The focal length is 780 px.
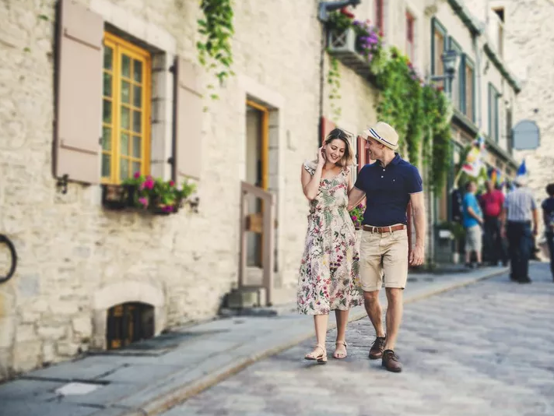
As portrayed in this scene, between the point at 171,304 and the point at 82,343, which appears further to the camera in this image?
the point at 171,304

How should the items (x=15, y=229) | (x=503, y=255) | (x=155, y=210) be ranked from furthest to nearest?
(x=503, y=255) > (x=155, y=210) > (x=15, y=229)

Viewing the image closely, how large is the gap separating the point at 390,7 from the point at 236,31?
6.05 metres

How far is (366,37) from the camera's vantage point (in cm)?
1200

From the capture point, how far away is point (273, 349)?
17.6 feet

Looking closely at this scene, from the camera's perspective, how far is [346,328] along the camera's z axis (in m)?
1.38

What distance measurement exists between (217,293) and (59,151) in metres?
3.16

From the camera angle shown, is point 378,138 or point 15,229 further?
point 15,229

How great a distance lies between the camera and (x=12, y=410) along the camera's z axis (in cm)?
469

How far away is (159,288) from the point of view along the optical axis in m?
7.69

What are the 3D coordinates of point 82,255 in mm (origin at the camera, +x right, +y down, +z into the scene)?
(-1652, 399, 6601)

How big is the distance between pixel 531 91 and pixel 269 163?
2715 cm

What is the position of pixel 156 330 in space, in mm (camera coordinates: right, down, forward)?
(-1190, 1205, 7644)

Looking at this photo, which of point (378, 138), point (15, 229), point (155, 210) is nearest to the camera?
point (378, 138)

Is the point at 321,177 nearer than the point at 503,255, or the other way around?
the point at 321,177

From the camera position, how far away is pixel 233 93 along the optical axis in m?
9.25

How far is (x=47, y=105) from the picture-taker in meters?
6.22

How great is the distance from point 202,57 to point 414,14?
9053 mm

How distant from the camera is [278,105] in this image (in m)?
10.2

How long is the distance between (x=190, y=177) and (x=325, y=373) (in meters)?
6.78

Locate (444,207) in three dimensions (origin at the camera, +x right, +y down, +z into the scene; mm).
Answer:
(3969, -9, 18349)

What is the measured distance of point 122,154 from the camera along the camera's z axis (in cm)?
753

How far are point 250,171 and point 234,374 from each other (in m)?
5.40
